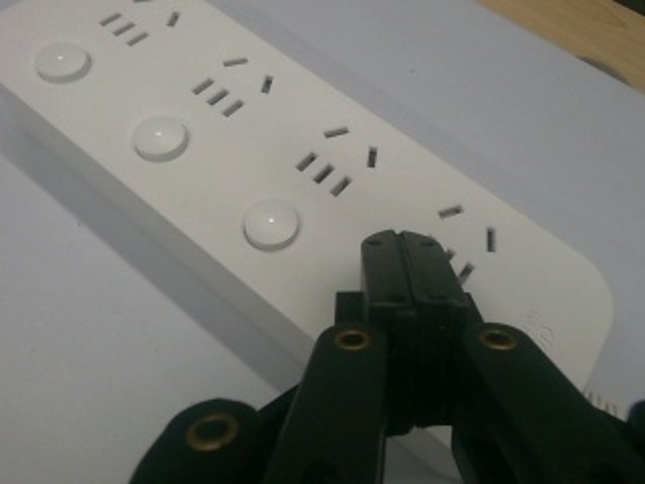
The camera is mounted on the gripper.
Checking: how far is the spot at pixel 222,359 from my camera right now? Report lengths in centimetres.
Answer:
Estimated at 13.2 cm.
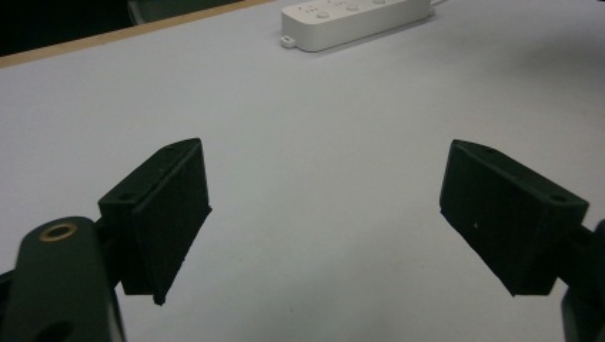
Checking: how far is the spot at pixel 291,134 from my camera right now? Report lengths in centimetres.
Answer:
Estimated at 25.0 cm.
